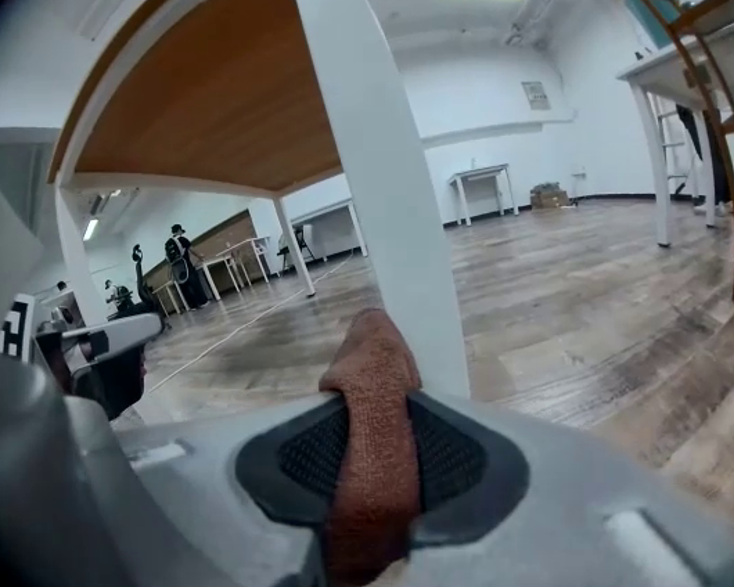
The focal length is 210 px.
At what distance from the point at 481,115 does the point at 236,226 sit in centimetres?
472.8

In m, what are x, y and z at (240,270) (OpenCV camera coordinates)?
(-2.577, -0.445, 3.935)

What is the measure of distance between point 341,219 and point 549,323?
3.43m

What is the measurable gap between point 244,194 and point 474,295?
1176mm

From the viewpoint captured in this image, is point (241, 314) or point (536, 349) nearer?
point (536, 349)

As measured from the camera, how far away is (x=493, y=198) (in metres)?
2.81

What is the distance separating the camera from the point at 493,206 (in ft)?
9.36

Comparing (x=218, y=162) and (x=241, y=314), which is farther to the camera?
(x=241, y=314)

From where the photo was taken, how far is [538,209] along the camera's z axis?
2467 mm

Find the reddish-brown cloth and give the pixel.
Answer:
(369,463)

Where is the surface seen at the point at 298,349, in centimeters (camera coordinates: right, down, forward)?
(-22.9, 18.6, 67.5)

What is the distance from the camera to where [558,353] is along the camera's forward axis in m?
0.28

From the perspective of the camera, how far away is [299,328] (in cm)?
85.2

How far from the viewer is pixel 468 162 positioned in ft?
8.82

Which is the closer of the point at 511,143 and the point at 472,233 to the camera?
the point at 472,233

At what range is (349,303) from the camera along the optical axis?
0.97 meters

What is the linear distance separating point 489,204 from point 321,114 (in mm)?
3244

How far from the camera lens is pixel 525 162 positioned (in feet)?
8.09
